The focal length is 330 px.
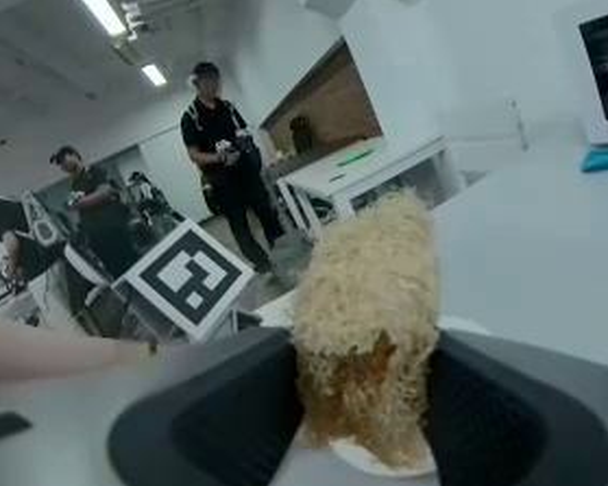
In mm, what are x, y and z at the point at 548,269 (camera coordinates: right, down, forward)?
(239, 37, 278)

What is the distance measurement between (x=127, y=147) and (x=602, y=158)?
6398mm

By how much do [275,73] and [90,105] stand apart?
4.049 metres

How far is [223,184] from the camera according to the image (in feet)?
8.645

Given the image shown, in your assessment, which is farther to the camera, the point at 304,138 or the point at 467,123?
the point at 304,138

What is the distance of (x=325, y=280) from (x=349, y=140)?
8.909 feet

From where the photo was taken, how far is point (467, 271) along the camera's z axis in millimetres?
350

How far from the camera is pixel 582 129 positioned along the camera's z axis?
513mm

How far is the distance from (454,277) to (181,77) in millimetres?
6202

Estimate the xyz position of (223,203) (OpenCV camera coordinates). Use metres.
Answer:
(-0.664, -0.307, 2.690)

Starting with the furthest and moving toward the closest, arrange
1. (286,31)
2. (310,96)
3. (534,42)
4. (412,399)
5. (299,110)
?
(299,110)
(310,96)
(286,31)
(534,42)
(412,399)

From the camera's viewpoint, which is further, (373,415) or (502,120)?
(502,120)

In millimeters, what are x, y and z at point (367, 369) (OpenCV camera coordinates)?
(19, 40, 101)

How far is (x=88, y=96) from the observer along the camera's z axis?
16.699 ft

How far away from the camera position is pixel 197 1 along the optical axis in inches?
116.64

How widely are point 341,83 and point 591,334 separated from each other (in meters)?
2.509

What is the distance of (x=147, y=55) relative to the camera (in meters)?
4.237

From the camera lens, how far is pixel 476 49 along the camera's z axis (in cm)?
100.4

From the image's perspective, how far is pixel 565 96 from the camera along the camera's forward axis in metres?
0.776

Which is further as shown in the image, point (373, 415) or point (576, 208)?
point (576, 208)

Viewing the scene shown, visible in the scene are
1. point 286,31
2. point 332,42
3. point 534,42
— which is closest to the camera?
point 534,42

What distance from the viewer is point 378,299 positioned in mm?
102

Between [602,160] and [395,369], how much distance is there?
498 millimetres
